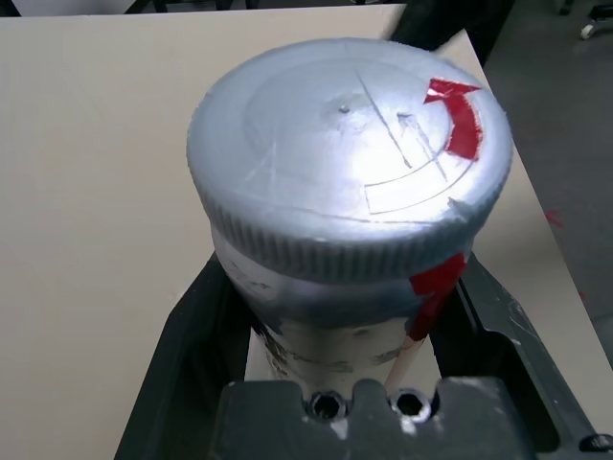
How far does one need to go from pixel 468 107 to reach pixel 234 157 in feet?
0.15

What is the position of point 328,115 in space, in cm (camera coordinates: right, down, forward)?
(0.4, -2.2, 7.1)

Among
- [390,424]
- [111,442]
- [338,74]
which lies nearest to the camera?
[390,424]

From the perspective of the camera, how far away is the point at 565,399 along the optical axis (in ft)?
0.20

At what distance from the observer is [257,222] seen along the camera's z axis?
60 mm

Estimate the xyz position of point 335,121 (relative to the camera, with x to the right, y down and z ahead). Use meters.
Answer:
(0.005, -0.021, 0.071)

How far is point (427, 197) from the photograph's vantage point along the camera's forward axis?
0.06 meters

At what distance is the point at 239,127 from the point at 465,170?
0.04 metres

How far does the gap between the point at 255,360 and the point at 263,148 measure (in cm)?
21.4

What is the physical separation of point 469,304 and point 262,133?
0.180 ft

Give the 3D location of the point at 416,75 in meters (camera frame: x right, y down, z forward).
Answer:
(0.023, -0.032, 0.078)

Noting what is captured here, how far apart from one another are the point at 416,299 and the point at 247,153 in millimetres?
41

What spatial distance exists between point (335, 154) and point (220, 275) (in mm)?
44

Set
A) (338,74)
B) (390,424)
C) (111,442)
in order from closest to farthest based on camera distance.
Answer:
(390,424) → (338,74) → (111,442)

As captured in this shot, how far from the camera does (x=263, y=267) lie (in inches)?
2.57

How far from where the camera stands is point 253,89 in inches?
3.00

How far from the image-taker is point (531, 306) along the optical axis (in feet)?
0.87

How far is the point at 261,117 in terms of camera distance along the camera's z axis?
72mm

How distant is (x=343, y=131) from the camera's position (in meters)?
0.07

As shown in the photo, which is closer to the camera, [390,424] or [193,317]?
[390,424]

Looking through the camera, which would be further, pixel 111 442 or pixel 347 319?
pixel 111 442

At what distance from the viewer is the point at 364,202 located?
0.197 ft

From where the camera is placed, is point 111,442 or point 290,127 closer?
point 290,127
